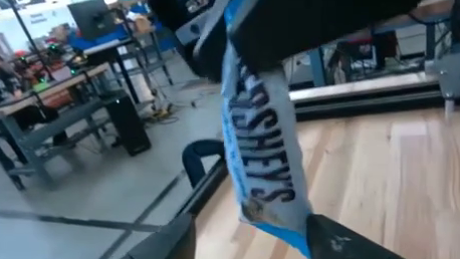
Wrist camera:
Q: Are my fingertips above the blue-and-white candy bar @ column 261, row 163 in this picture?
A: No.
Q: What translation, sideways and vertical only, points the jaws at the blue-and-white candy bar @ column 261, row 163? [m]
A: Move 0.00 meters right and 0.02 meters up.
